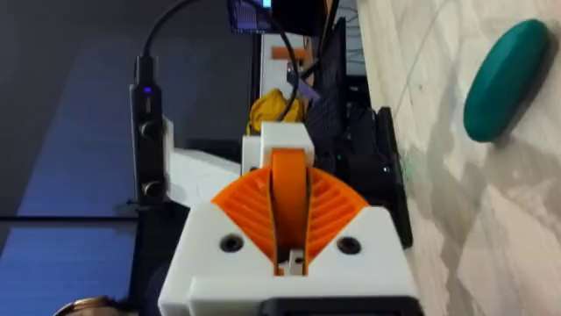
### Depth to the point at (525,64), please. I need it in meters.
0.20m.

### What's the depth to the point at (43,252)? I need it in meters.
1.80m.

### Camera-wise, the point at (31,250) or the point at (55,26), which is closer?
The point at (31,250).

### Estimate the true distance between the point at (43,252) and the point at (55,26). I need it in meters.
1.51m.

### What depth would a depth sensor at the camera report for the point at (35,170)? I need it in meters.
1.93m.

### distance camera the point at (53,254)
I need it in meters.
1.80m.

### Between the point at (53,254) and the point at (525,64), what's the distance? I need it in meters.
2.25m.

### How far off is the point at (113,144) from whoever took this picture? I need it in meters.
2.01m.

